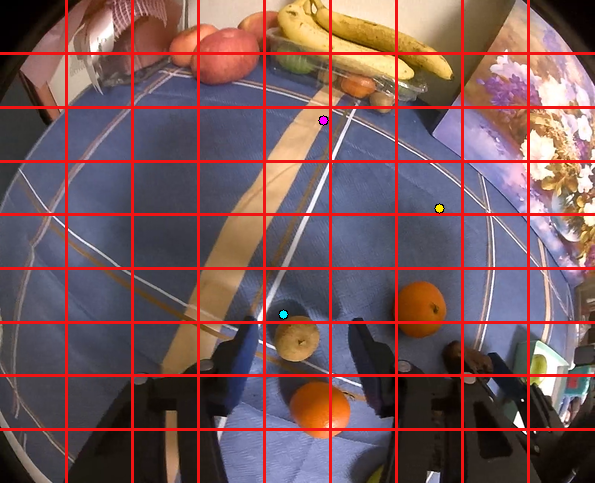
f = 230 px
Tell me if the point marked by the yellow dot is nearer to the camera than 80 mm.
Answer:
No
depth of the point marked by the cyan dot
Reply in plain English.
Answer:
The depth is 136 mm.
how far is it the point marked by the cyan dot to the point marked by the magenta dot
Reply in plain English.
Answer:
The distance is about 179 mm.
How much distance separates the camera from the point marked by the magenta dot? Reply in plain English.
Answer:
189 mm, roughly.
